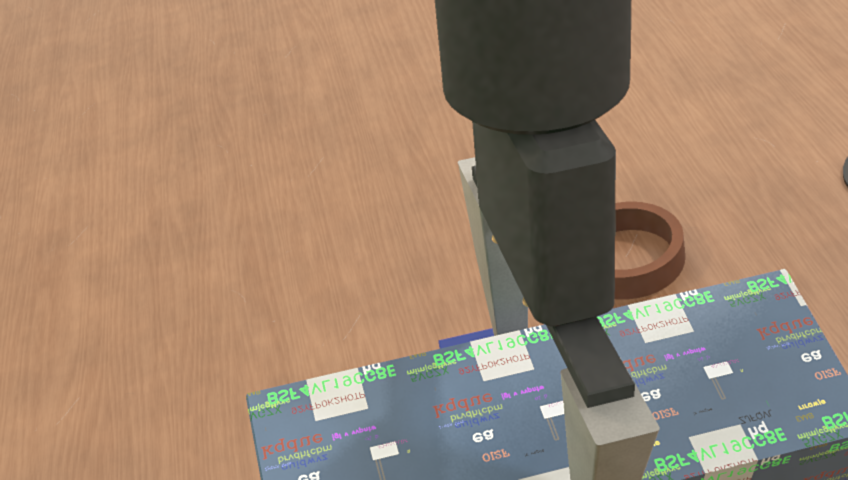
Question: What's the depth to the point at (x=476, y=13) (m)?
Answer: approximately 0.30 m

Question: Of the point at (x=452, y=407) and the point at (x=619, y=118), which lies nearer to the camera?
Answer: the point at (x=452, y=407)

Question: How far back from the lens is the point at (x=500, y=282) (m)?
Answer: approximately 0.43 m

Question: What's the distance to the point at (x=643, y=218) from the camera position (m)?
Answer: approximately 0.97 m

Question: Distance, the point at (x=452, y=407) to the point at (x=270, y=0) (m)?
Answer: approximately 1.13 m

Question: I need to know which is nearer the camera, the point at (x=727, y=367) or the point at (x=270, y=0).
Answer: the point at (x=727, y=367)

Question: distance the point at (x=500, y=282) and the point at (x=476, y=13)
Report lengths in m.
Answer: approximately 0.15 m

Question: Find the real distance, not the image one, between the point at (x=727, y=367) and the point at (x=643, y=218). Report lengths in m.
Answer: approximately 0.57 m

